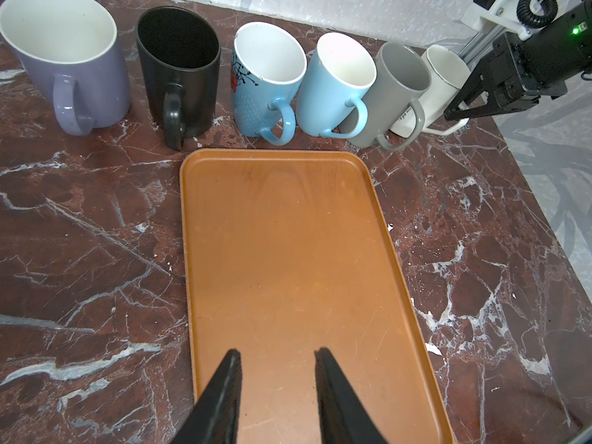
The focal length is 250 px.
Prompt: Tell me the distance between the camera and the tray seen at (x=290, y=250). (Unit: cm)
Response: 30.9 centimetres

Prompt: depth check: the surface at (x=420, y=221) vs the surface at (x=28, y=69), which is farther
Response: the surface at (x=420, y=221)

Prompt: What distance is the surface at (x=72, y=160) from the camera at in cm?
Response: 25.2 centimetres

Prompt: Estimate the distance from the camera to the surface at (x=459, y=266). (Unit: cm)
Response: 41.1 centimetres

